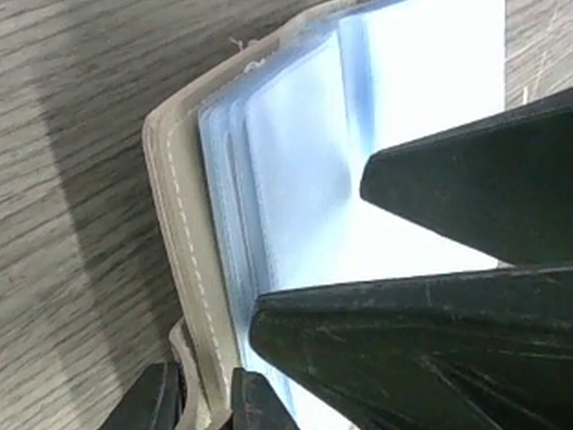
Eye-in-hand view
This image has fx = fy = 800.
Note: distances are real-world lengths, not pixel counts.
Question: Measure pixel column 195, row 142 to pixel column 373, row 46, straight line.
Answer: Best guess: 6.9 cm.

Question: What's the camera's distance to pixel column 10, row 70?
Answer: 14.4 cm from the camera.

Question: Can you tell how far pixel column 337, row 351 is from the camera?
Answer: It's roughly 14.3 cm from the lens.

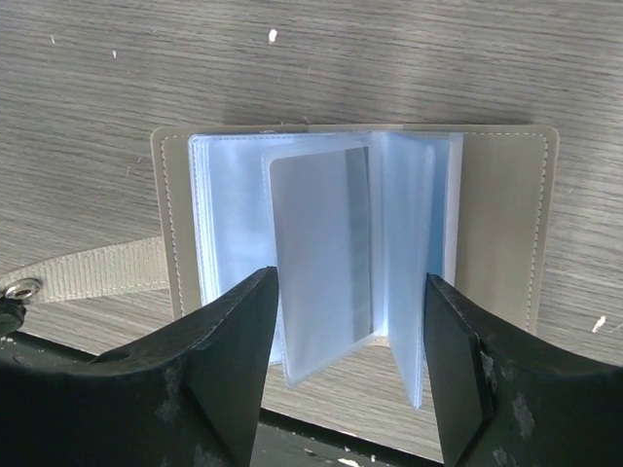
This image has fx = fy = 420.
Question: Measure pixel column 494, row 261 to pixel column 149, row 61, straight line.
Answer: Best guess: 18.2 cm.

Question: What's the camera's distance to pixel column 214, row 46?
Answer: 19.1 cm from the camera.

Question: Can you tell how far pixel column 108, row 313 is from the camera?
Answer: It's roughly 25.5 cm from the lens.

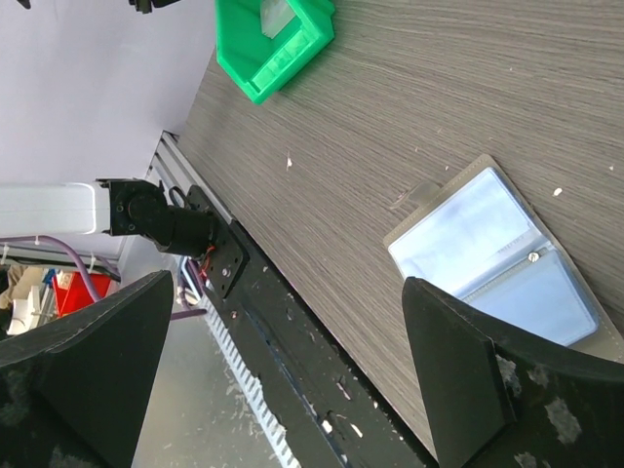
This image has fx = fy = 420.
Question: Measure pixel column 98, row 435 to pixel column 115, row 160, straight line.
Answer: Best guess: 75.9 cm.

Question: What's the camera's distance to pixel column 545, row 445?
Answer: 6.8 cm from the camera.

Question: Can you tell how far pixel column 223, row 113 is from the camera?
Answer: It's roughly 61.1 cm from the lens.

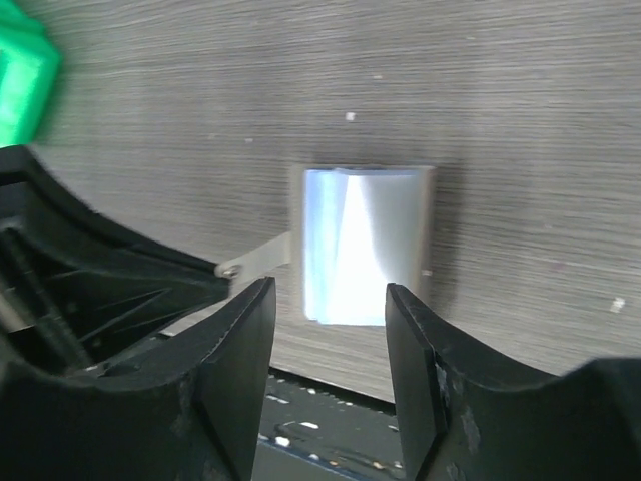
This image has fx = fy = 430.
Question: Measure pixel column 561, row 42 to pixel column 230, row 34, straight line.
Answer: Best guess: 21.1 cm.

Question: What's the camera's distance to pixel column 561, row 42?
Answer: 21.5 cm from the camera.

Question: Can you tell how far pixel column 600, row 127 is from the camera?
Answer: It's roughly 21.3 cm from the lens.

